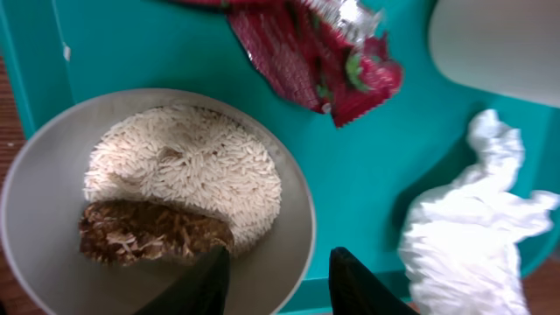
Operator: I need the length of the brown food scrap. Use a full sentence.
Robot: Along its longest axis, the brown food scrap measures 2.8 in.
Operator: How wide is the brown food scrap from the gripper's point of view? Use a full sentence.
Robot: Side to side, the width of the brown food scrap is about 1.0 in.
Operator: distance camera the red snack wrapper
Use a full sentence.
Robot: Measured from the camera, the red snack wrapper is 4.5 in away.
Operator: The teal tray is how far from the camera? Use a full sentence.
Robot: The range from the camera to the teal tray is 5.3 in.
